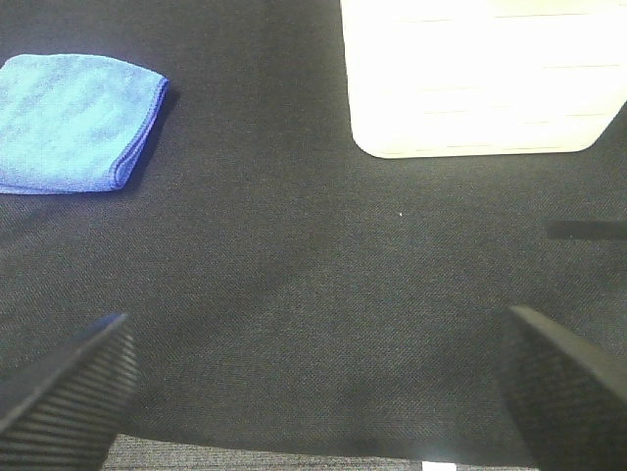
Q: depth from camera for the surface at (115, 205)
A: 41.7 centimetres.
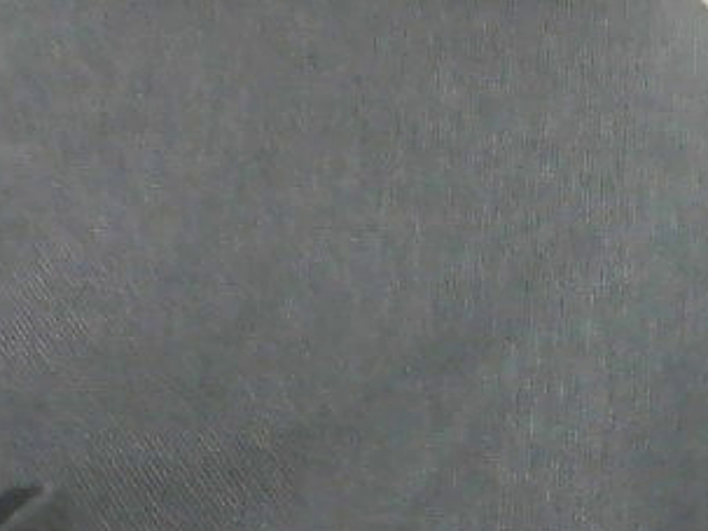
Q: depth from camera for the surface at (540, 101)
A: 39.9 centimetres.
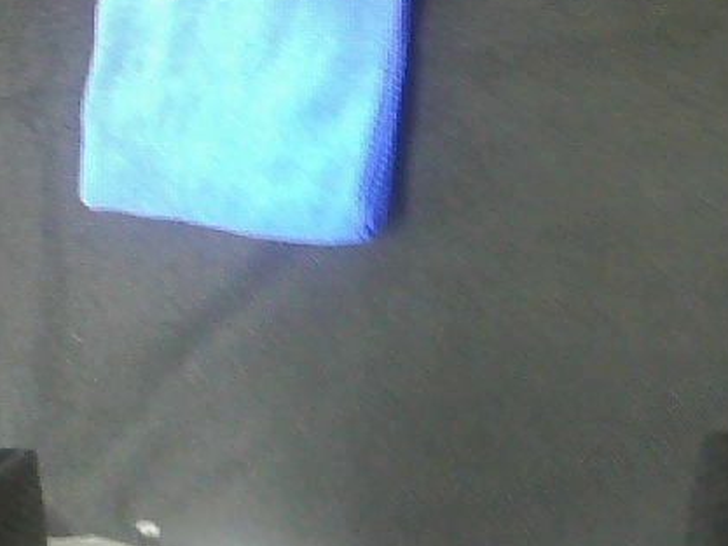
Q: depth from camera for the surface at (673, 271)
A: 36.0 centimetres.
